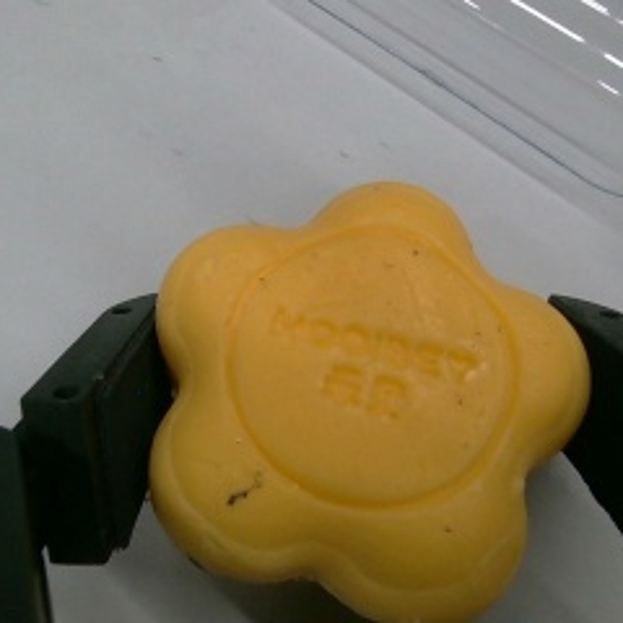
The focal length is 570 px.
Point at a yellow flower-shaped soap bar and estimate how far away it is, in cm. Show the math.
Pixel: (380, 372)
Edge pixels: (159, 332), (557, 451)
Apparent size = sqrt((557 - 159)**2 + (451 - 332)**2) = 415 px
True size ~ 5.6 cm
Depth = focal length * true size / apparent size = 570 * 5.6 / 415 = 7.7 cm
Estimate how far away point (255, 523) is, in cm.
6.8
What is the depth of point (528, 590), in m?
0.10
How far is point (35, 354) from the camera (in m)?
0.11
